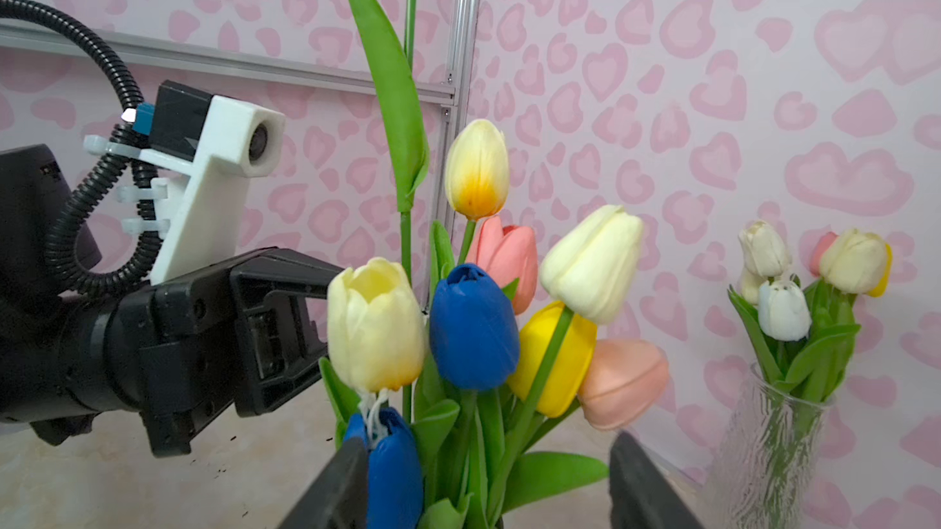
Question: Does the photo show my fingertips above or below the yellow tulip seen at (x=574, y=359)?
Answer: In the photo, the fingertips are below the yellow tulip seen at (x=574, y=359).

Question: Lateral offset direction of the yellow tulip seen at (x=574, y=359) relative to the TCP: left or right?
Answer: Right!

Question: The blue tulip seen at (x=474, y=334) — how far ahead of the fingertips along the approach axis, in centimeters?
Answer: 5.5 cm more.

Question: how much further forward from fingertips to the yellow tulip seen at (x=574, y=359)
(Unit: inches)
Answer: Looks like 2.8 in.

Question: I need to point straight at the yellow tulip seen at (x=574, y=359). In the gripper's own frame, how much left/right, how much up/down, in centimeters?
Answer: The gripper should go 3.7 cm right and 4.2 cm down.

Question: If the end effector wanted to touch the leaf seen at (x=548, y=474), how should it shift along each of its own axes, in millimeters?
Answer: Using the gripper's own axes, the move from the fingertips to the leaf seen at (x=548, y=474) is 29 mm right, 93 mm down and 58 mm forward.

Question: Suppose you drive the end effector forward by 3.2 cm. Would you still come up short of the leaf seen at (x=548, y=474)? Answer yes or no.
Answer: Yes.

